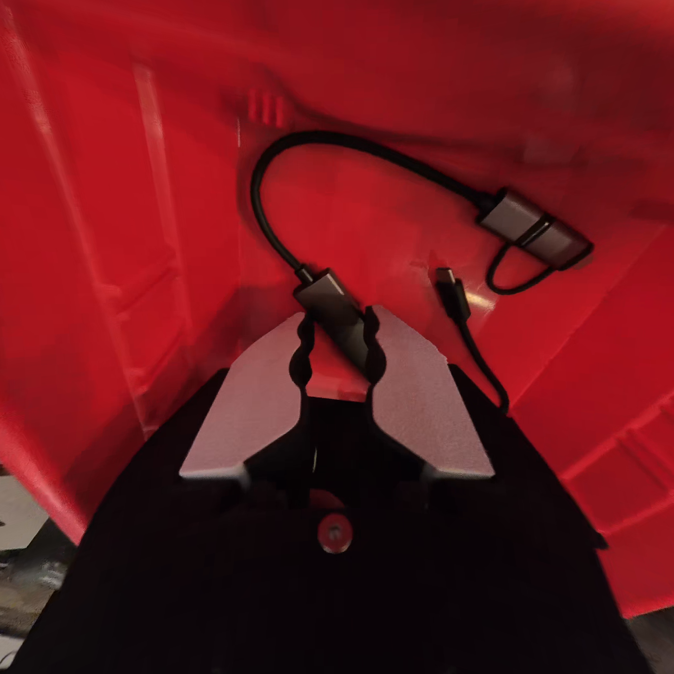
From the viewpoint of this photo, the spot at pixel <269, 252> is 5 inches away.
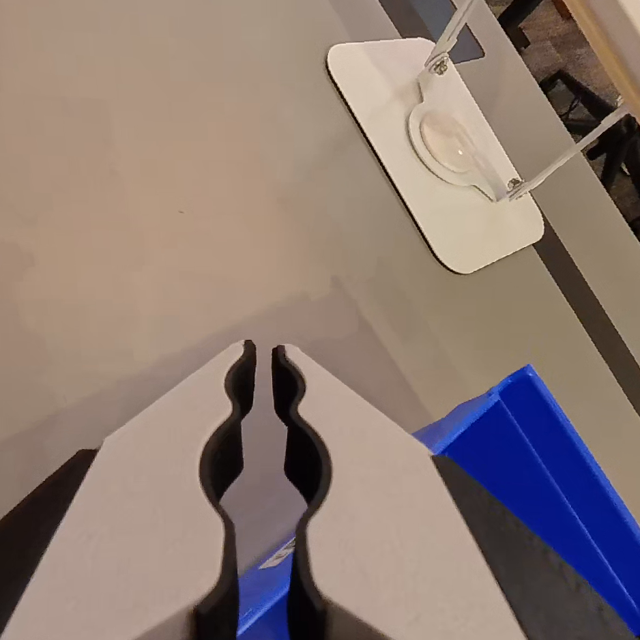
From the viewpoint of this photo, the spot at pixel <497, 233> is 21 inches away.
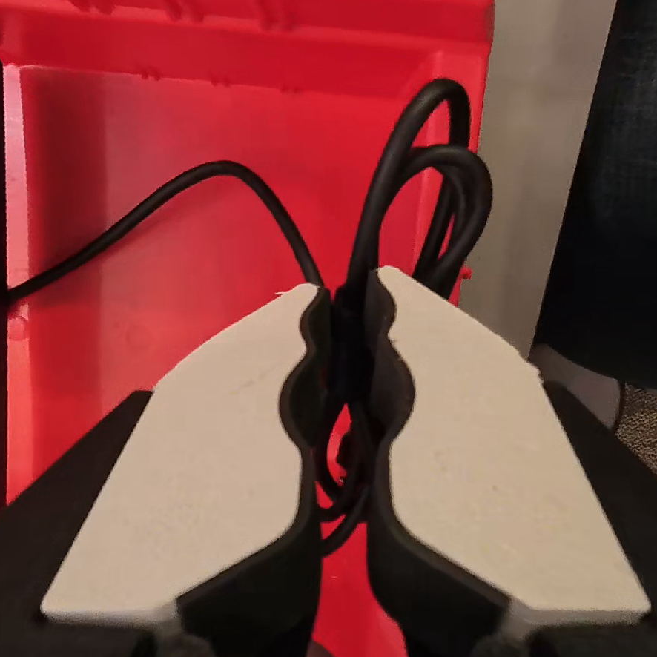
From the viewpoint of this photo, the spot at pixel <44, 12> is 6 inches away.
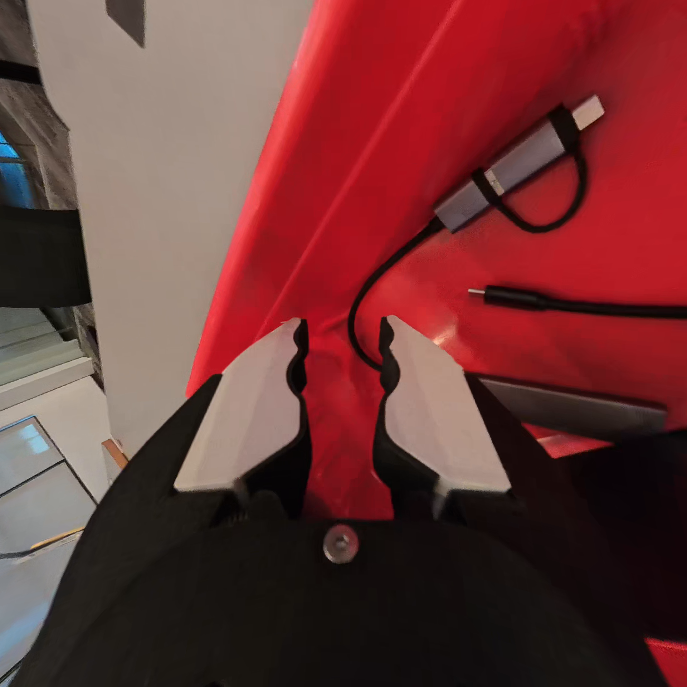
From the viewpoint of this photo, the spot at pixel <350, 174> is 3 inches away.
